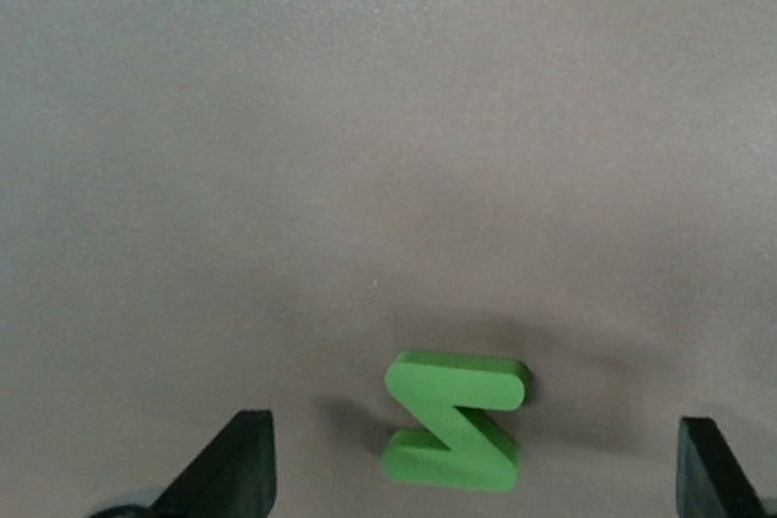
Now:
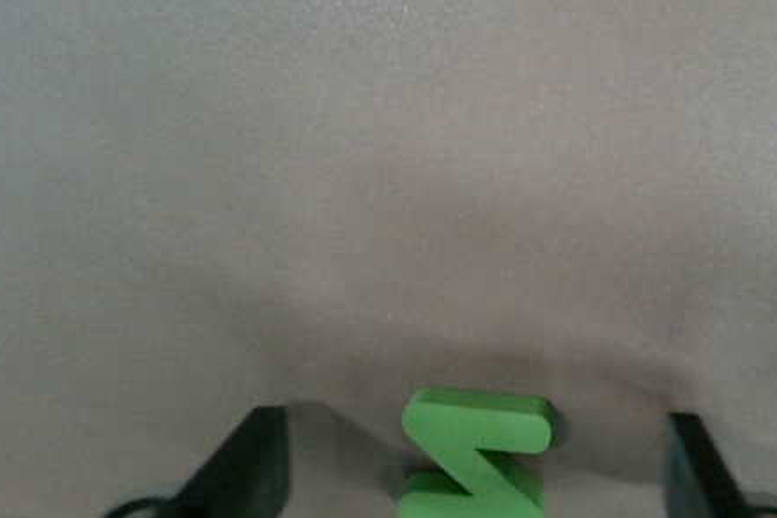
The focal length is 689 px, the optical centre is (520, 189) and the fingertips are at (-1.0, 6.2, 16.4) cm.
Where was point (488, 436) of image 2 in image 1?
[465, 394]
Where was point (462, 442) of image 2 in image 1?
[441, 400]
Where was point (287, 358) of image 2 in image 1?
[279, 322]
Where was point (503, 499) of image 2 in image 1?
[480, 454]
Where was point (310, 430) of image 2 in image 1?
[300, 391]
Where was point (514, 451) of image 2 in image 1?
[489, 408]
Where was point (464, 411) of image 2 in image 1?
[443, 370]
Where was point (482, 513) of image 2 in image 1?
[460, 467]
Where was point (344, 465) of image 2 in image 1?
[332, 423]
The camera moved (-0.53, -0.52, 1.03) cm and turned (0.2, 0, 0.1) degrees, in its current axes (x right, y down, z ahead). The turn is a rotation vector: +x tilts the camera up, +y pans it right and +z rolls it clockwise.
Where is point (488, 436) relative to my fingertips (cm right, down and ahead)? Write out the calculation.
Same point in image 1: (465, 394)
Lens distortion: small
With the camera's turn undone = (465, 394) rotated by (-0.2, 0, -0.1) degrees = (465, 397)
Disparity in y = 397 - 436 = -39 px
Pixels from centre = 397 - 189 = 208 px
Depth = (focal length * move down - pixels from centre * move ahead) / disparity = (689 * (-0.52) - 208 * 1.03) / (-39) = (-358.28 - 214.24) / (-39) = -572.52 / (-39) = 14.7 cm
Right of the camera = (x - centre x) * depth / focal length = (488 - 520) * 14.7 / 689 = -0.7 cm
Down from the camera = (y - centre y) * depth / focal length = (436 - 189) * 14.7 / 689 = 5.3 cm
From the fingertips = (right, down, depth) - fingertips = (-0.7, 5.3, 14.7) - (-1.0, 6.2, 16.4) = (0.3, -0.9, -1.7) cm
Between the fingers? maybe
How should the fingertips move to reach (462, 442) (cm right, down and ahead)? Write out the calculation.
Same point in image 1: (441, 400)
Lens distortion: small
With the camera's turn undone = (441, 400) rotated by (-0.2, 0, -0.1) degrees = (441, 403)
Disparity in y = 403 - 442 = -39 px
Pixels from centre = 403 - 189 = 214 px
Depth = (focal length * move down - pixels from centre * move ahead) / disparity = (689 * (-0.52) - 214 * 1.03) / (-39) = (-358.28 - 220.42) / (-39) = -578.7 / (-39) = 14.8 cm
Right of the camera = (x - centre x) * depth / focal length = (462 - 520) * 14.8 / 689 = -1.2 cm
Down from the camera = (y - centre y) * depth / focal length = (442 - 189) * 14.8 / 689 = 5.4 cm
From the fingertips = (right, down, depth) - fingertips = (-1.2, 5.4, 14.8) - (-1.0, 6.2, 16.4) = (-0.2, -0.8, -1.6) cm
Between the fingers? yes
